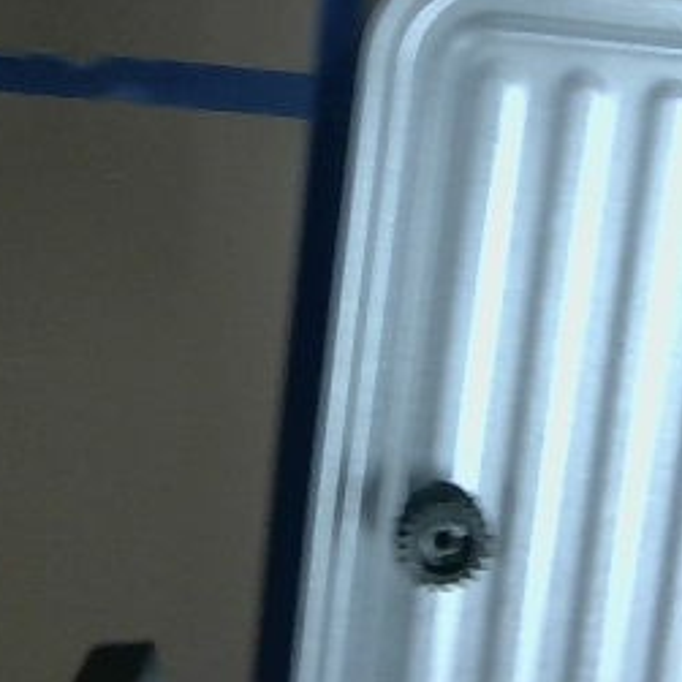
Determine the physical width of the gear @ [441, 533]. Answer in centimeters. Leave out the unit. 2.2
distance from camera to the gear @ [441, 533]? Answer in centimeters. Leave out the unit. 28.5
